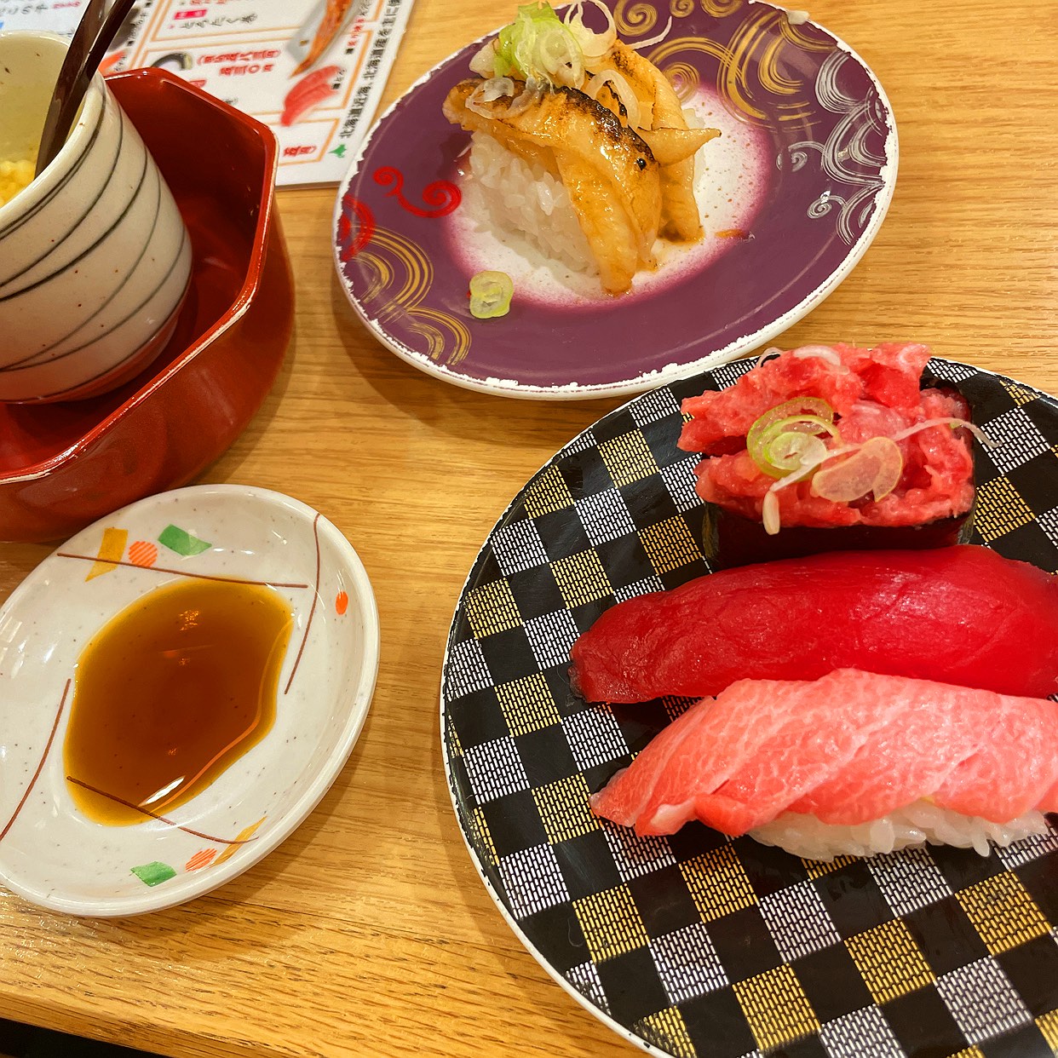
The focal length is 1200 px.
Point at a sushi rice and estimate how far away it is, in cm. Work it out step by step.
Location: (895, 831)
Edge pixels: (751, 836), (1048, 827)
Span in the image = √((1048 - 751)² + (836 - 827)²) = 297 px
True span ≈ 4.9 cm
Distance = focal length × true span / span in the image = 1200 × 4.9 / 297 = 19.8 cm
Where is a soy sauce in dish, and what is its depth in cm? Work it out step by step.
Location: (174, 695)
Edge pixels: (81, 809), (265, 585)
Span in the image = √((265 - 81)² + (809 - 585)²) = 290 px
True span ≈ 5.8 cm
Distance = focal length × true span / span in the image = 1200 × 5.8 / 290 = 24.0 cm
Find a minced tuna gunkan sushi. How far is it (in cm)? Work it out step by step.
Location: (830, 455)
Edge pixels: (698, 466), (985, 438)
Span in the image = √((985 - 698)² + (466 - 438)²) = 288 px
True span ≈ 5.1 cm
Distance = focal length × true span / span in the image = 1200 × 5.1 / 288 = 21.2 cm
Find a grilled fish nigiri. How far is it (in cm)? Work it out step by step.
Location: (580, 165)
Edge pixels: (472, 78), (654, 239)
Span in the image = √((654 - 472)² + (239 - 78)²) = 243 px
True span ≈ 5.5 cm
Distance = focal length × true span / span in the image = 1200 × 5.5 / 243 = 27.2 cm
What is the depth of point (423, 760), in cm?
23.1
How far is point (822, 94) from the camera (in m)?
0.290
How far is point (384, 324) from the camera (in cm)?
27.8
